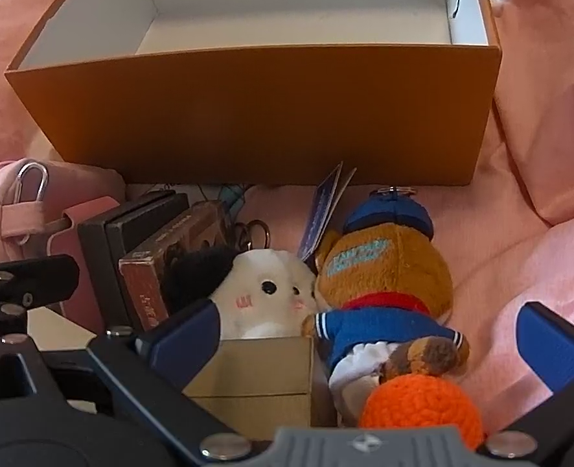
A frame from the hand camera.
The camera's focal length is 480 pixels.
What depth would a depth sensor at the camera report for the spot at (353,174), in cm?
about 29.0 cm
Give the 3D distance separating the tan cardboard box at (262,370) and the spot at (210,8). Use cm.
about 35.9 cm
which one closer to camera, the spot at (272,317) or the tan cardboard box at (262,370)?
the tan cardboard box at (262,370)
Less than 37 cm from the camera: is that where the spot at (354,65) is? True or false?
true
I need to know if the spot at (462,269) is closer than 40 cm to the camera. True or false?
true
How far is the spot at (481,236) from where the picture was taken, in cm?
about 25.7 cm
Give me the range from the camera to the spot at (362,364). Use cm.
about 18.4 cm
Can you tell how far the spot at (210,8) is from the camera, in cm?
about 41.9 cm
